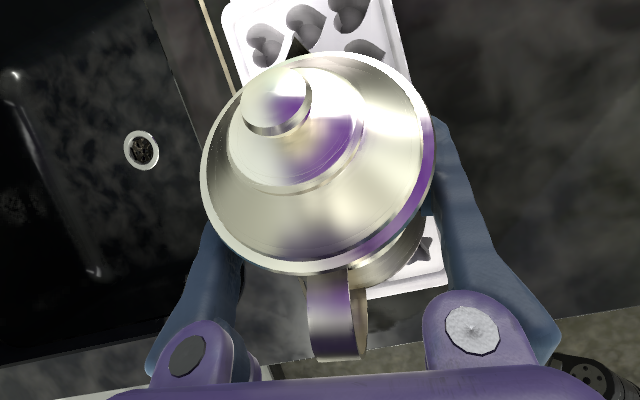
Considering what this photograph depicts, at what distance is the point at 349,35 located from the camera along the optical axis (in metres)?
0.180

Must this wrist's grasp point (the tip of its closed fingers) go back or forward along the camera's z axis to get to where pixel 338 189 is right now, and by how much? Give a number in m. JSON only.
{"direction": "back", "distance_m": 0.066}

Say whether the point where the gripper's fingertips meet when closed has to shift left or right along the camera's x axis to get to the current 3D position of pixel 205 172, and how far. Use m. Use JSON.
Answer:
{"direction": "left", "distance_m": 0.046}

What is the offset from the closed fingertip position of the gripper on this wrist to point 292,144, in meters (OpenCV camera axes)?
(-0.012, 0.003, -0.066)

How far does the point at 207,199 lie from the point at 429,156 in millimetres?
73

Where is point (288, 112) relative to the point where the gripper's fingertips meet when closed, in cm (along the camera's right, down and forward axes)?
(-1.2, -0.3, -7.5)

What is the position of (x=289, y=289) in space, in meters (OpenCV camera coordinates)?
(-0.029, 0.086, 0.252)

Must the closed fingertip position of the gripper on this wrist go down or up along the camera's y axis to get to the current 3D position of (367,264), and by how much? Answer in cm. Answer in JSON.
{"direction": "down", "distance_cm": 4.6}

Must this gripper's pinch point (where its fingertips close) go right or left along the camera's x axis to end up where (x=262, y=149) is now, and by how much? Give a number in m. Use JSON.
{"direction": "left", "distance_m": 0.020}

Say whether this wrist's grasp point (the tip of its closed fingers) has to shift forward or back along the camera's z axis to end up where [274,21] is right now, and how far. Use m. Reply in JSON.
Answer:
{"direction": "forward", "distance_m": 0.051}

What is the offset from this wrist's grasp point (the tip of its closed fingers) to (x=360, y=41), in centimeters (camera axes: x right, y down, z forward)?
(2.4, -9.3, 4.7)

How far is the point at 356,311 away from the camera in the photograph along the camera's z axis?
0.119 metres

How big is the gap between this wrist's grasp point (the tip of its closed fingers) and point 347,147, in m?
0.069

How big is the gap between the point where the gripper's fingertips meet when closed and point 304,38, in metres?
0.130

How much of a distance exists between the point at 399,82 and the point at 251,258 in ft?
0.240

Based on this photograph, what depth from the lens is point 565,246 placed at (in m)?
0.206

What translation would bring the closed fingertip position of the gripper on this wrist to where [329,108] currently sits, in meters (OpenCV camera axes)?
(-0.002, -0.007, -0.065)

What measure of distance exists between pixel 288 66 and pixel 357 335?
103mm

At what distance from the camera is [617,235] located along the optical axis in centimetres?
19.8

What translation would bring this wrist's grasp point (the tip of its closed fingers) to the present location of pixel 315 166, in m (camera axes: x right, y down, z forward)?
(-0.006, 0.009, -0.068)
